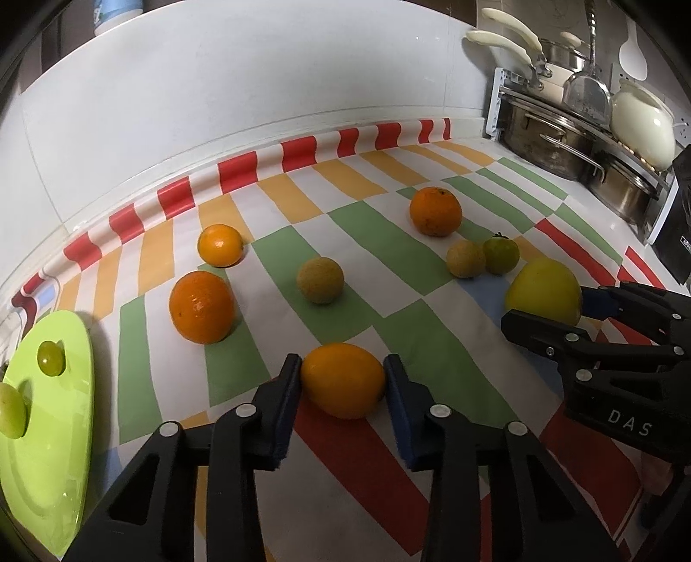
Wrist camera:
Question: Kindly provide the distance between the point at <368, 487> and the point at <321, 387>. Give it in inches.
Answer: Roughly 2.0 inches.

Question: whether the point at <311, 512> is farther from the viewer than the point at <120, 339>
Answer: no

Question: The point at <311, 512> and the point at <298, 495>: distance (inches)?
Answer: Around 0.4 inches.

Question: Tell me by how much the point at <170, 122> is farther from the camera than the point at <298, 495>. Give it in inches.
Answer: Just about 3.9 inches.

